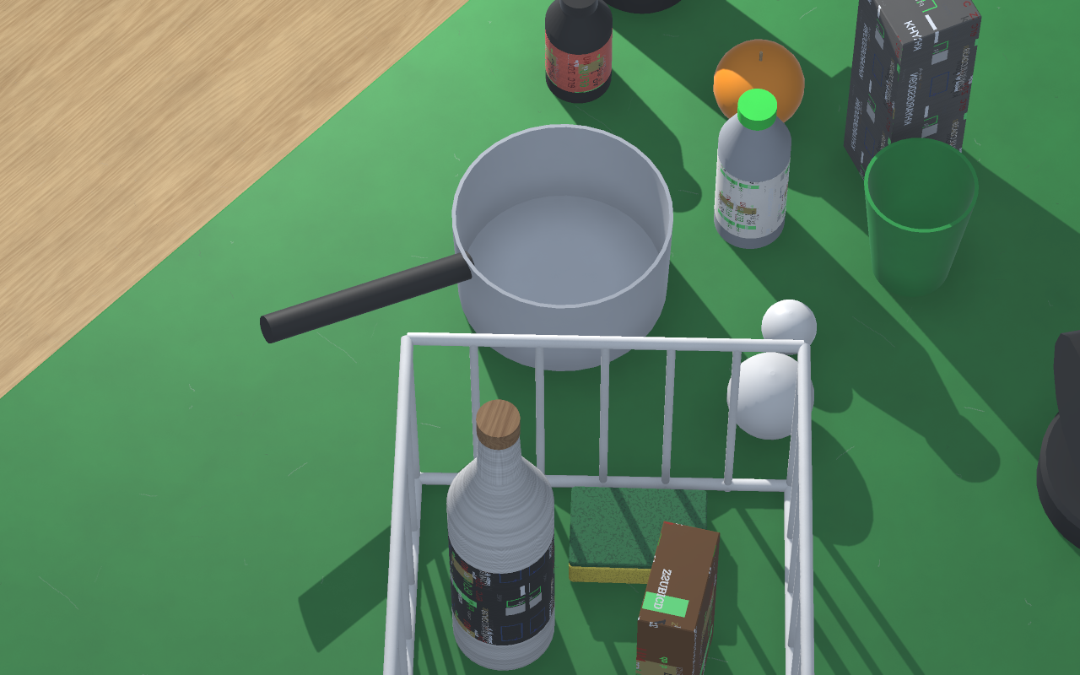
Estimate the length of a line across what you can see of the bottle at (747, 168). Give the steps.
True span ≈ 5.5 cm
Opposite edges: (716, 166), (788, 171)
Apparent span = sqrt((788 - 716)^2 + (171 - 166)^2) = 72 px
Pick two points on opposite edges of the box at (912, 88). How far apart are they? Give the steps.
True span ≈ 9.6 cm
Opposite edges: (850, 82), (969, 95)
Apparent span = sqrt((969 - 850)^2 + (95 - 82)^2) = 120 px
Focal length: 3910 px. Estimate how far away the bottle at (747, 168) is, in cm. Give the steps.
Distance from the camera = focal length * true span / apparent span = 3910 * 5.5 / 72 = 298.7 cm
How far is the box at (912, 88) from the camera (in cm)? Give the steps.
Distance from the camera = focal length * true span / apparent span = 3910 * 9.6 / 120 = 312.8 cm
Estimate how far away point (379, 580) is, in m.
2.936
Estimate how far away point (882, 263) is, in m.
3.040
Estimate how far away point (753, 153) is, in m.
2.991
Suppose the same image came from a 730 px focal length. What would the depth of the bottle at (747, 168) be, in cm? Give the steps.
Distance from the camera = focal length * true span / apparent span = 730 * 5.5 / 72 = 55.8 cm
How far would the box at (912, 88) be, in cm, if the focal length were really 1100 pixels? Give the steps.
Distance from the camera = focal length * true span / apparent span = 1100 * 9.6 / 120 = 88.0 cm
